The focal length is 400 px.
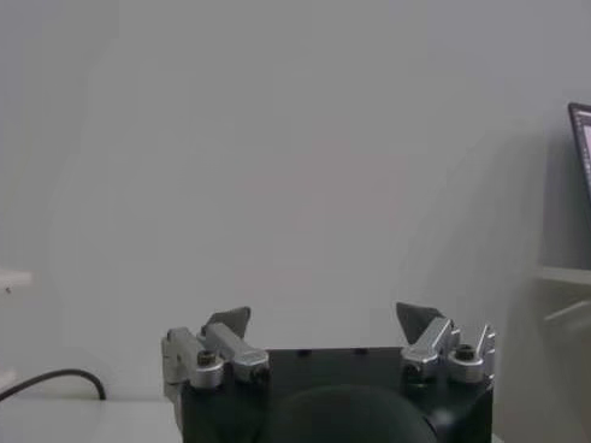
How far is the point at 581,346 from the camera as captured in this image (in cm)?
55.5

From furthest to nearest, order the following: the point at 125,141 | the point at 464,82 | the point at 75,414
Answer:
the point at 464,82, the point at 125,141, the point at 75,414

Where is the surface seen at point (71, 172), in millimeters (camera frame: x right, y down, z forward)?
(-285, -62, 523)

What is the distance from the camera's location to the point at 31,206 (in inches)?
20.24

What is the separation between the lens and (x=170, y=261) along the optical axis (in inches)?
21.02

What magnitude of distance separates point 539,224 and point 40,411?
28.70 inches

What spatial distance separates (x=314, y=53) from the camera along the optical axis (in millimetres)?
581

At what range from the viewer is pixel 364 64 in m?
0.59

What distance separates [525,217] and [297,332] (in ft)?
1.31

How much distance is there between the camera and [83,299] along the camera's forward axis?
0.52 metres

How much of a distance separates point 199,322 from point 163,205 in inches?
6.36

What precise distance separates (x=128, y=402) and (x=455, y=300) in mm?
468

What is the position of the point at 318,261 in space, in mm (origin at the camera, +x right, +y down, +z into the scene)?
(33, 57, 561)

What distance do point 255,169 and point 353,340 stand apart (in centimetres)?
27.6

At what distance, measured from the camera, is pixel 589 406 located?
0.57 metres

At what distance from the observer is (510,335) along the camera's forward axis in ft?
1.95

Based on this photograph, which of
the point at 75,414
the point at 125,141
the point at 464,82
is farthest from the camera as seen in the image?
the point at 464,82

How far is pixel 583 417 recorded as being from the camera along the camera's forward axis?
0.59 m

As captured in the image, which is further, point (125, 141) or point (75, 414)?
point (125, 141)

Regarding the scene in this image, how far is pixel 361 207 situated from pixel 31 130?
44.2cm

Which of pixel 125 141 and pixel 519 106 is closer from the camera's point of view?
pixel 125 141

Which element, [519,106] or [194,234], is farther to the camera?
[519,106]

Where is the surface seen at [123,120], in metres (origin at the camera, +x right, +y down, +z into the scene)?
(-0.225, -0.132, 0.536)
